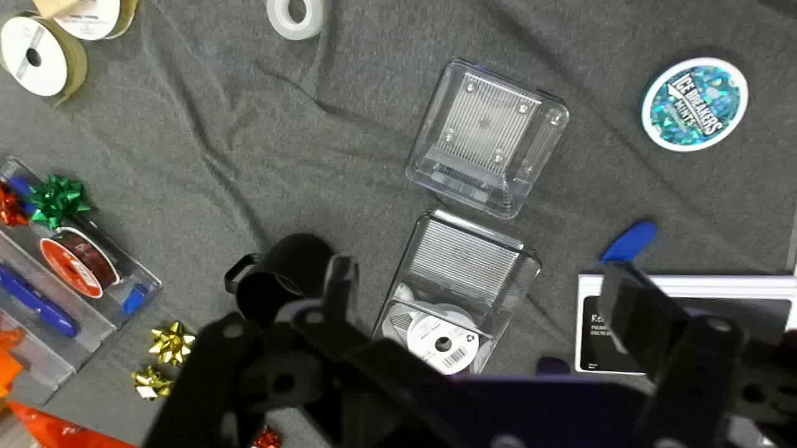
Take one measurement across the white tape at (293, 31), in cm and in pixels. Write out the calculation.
Physical size ≈ 5.4 cm
Edge pixels: (269, 20), (323, 20)
Size in the image = 323 - 269 = 54 px
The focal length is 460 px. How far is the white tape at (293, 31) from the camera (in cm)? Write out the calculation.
Distance from the camera = focal length * physical size / size in the image = 460 * 5.4 / 54 = 46.0 cm
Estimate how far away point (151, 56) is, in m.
0.500
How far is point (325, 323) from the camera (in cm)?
11.3
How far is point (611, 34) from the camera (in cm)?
39.4
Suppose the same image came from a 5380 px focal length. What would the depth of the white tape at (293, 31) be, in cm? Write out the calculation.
Distance from the camera = focal length * physical size / size in the image = 5380 * 5.4 / 54 = 538.0 cm
